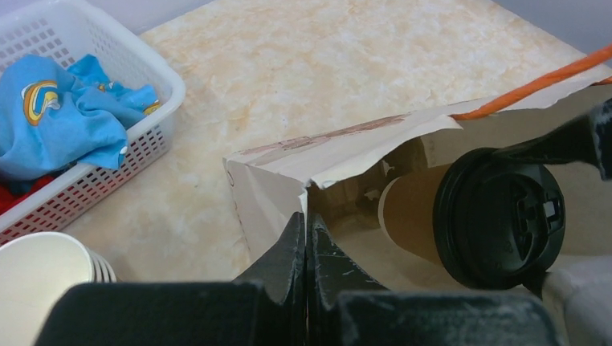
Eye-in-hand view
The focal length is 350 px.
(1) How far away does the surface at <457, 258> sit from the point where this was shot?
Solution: Its depth is about 0.197 metres.
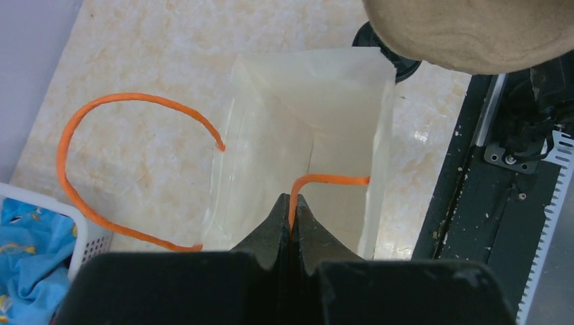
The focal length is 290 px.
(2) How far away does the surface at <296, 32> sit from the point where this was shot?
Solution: Its depth is about 0.486 metres.
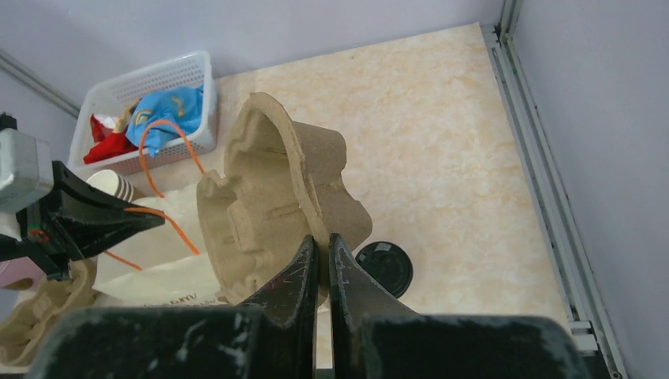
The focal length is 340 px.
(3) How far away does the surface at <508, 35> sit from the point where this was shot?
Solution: Its depth is about 0.771 metres.
